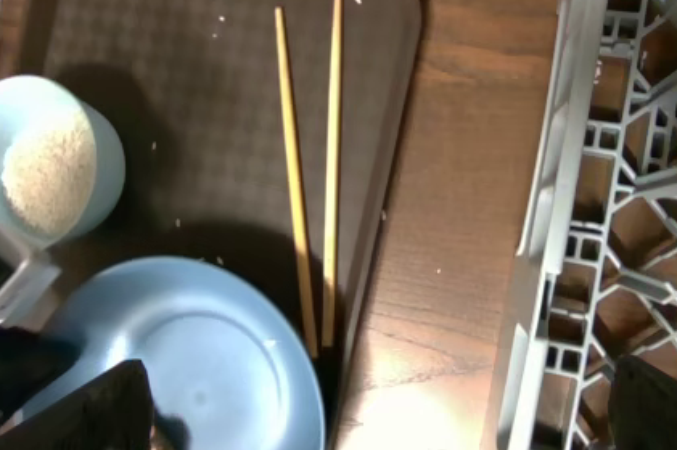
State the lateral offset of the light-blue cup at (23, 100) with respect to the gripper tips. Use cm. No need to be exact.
It's 26 cm to the left.

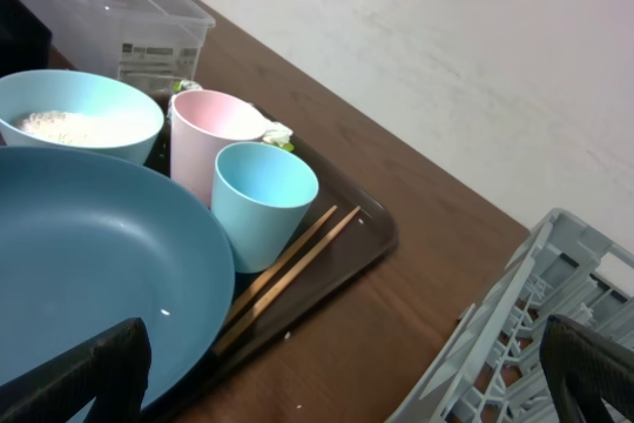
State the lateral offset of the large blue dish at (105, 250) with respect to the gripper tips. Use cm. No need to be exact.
It's 17 cm to the left.

